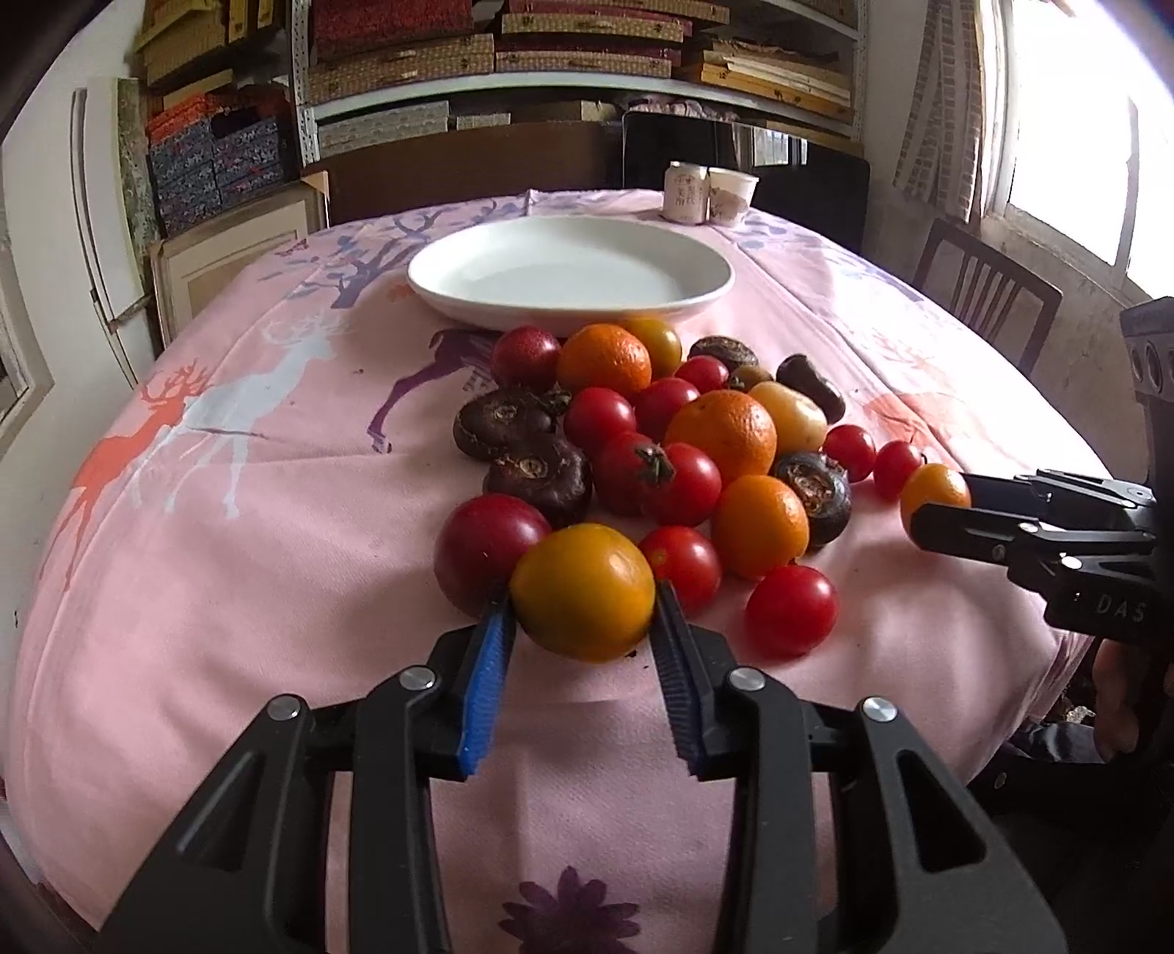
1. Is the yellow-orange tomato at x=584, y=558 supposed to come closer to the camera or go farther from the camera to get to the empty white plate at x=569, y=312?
farther
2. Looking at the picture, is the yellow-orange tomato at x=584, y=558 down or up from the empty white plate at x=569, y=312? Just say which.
down
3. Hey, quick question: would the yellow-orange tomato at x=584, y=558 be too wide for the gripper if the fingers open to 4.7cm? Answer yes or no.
no
